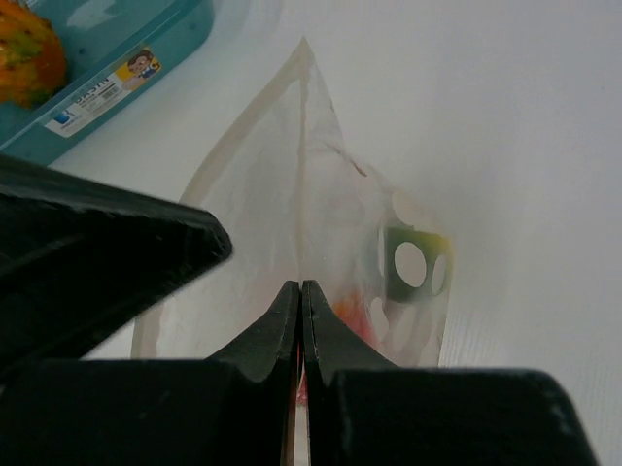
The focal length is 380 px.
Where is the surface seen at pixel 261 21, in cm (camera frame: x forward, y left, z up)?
(42.3, 5.5, 24.0)

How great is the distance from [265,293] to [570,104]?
34.8 cm

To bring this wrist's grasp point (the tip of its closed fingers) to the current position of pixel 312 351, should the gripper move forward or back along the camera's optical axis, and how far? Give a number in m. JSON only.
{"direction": "back", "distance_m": 0.068}

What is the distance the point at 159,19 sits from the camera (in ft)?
1.13

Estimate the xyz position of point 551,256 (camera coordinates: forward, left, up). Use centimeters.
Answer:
(34.4, -22.0, -1.9)

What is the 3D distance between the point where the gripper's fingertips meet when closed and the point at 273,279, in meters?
0.21

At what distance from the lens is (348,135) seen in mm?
386

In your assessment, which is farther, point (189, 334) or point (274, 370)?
point (189, 334)

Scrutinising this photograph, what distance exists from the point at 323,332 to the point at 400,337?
0.882 ft

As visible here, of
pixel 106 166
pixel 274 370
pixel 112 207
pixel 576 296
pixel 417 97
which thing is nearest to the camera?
pixel 274 370

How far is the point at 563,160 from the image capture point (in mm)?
359

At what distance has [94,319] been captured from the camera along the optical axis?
0.307 feet

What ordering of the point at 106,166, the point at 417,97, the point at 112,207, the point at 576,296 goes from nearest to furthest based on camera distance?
the point at 112,207, the point at 576,296, the point at 417,97, the point at 106,166

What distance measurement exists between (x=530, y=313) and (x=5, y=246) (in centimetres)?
37.3

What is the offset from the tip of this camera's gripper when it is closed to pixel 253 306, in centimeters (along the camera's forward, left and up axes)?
(20.7, 5.0, -4.5)

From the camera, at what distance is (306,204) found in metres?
0.37

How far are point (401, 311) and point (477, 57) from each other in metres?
0.27

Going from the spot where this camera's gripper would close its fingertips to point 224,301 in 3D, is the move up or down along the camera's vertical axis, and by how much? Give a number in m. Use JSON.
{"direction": "down", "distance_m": 0.041}

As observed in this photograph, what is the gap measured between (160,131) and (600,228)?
44.6 cm

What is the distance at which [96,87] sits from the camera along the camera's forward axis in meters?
0.36

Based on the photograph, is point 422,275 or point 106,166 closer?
point 422,275

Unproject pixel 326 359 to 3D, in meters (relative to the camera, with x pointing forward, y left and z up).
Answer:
(0.075, -0.003, -0.024)

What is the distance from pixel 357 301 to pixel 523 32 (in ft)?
1.06

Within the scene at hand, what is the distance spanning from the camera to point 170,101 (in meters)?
0.42

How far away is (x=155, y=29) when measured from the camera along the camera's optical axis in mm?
343

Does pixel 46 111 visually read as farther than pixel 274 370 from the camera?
Yes

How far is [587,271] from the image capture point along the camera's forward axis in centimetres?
33.9
